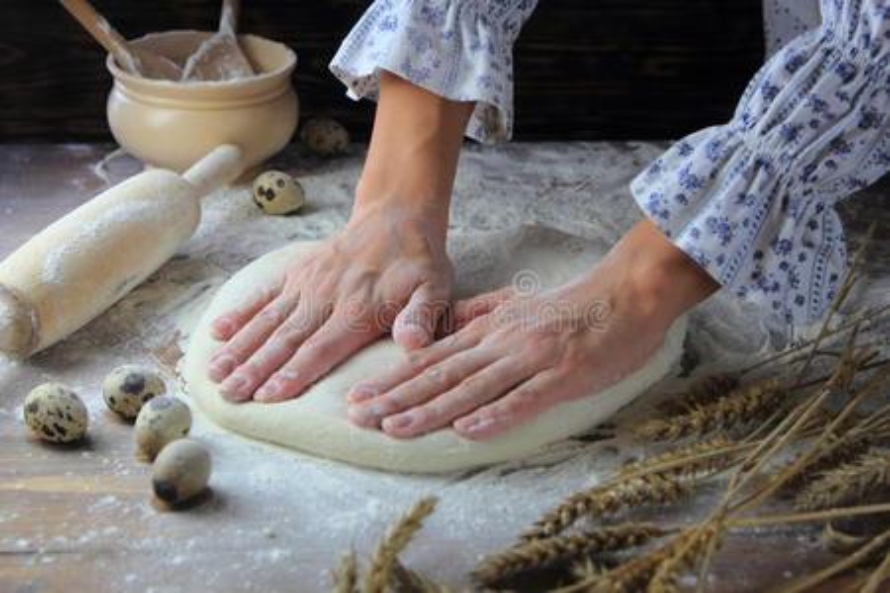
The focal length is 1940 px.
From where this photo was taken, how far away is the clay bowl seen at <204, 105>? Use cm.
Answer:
137.7
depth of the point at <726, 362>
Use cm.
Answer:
118.7
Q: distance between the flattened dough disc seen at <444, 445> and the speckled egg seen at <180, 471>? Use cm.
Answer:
14.5
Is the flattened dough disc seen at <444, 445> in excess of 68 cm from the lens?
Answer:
Yes
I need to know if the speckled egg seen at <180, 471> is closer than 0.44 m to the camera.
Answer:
No
